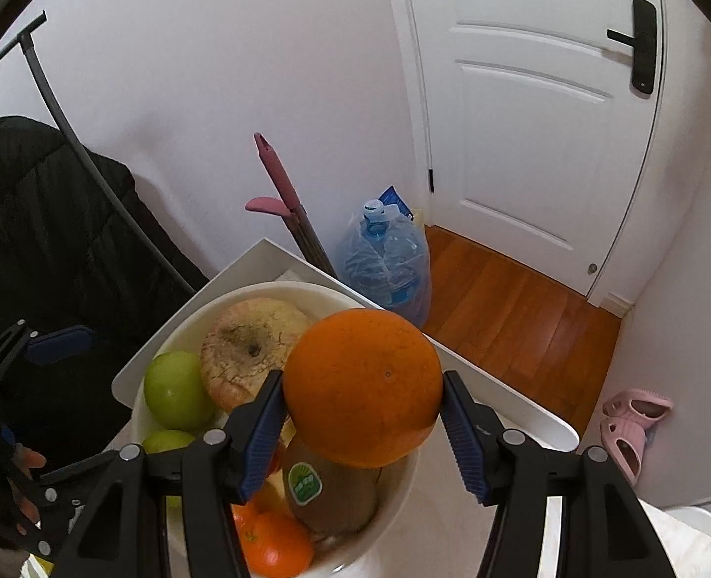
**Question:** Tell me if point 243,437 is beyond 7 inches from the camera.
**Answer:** no

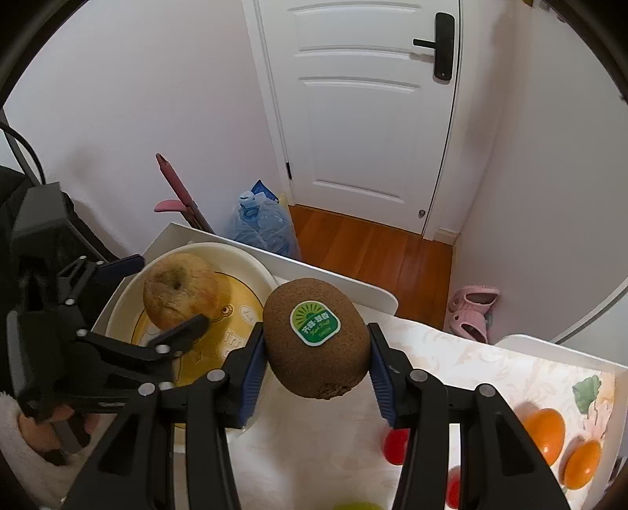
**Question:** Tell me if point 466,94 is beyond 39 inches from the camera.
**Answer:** no

